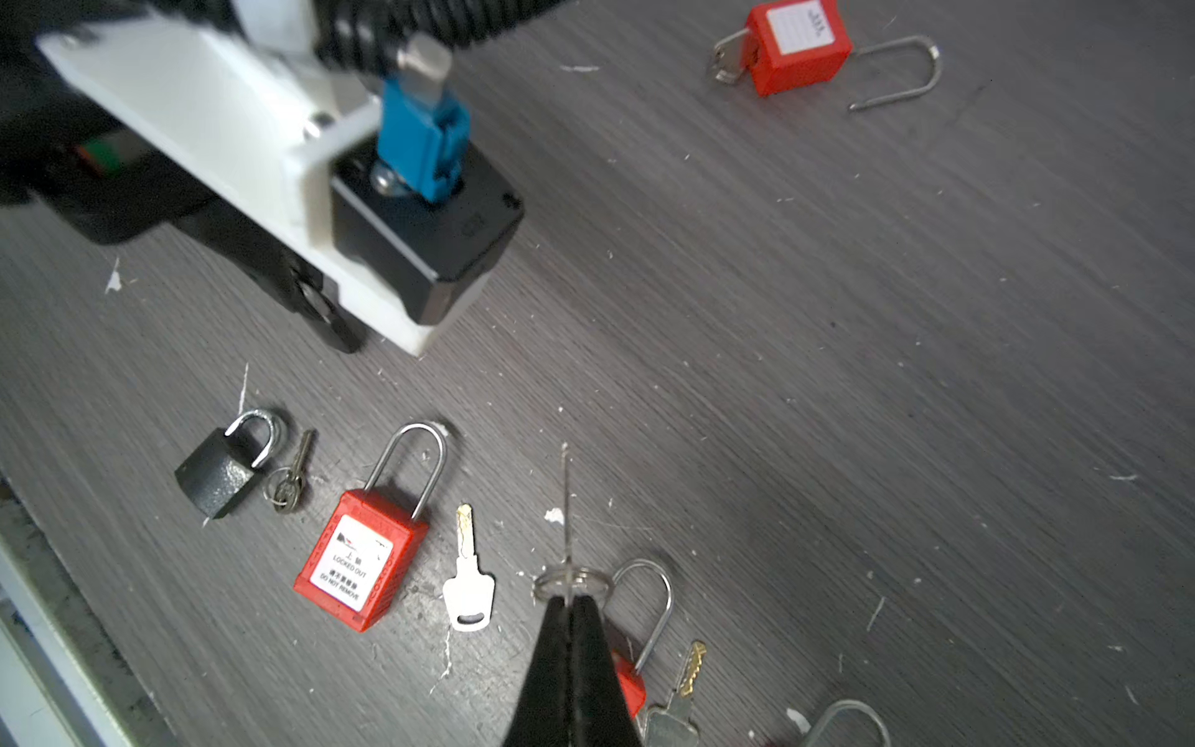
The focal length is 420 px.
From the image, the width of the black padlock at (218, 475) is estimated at 3.3 cm.
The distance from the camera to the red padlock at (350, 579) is 18.6 cm.
